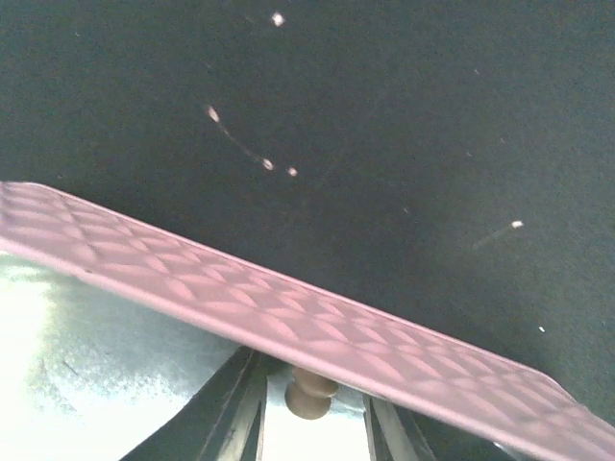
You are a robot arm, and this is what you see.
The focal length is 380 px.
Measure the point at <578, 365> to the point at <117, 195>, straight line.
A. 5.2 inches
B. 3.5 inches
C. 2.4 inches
A
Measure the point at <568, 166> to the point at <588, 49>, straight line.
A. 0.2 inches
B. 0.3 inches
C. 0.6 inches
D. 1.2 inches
D
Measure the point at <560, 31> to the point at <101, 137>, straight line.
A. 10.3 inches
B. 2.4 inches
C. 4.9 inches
C
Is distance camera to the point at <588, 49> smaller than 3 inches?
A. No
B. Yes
A
